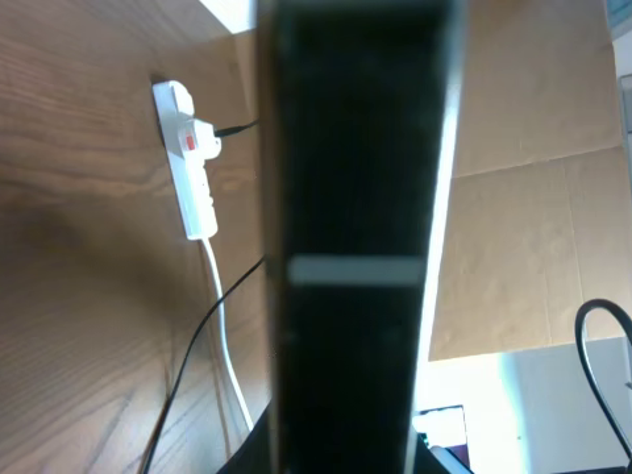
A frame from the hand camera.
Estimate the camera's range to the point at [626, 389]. Approx. 303.9 centimetres.
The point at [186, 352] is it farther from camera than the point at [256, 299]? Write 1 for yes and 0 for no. 0
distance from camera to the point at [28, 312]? Approx. 31.1 centimetres.
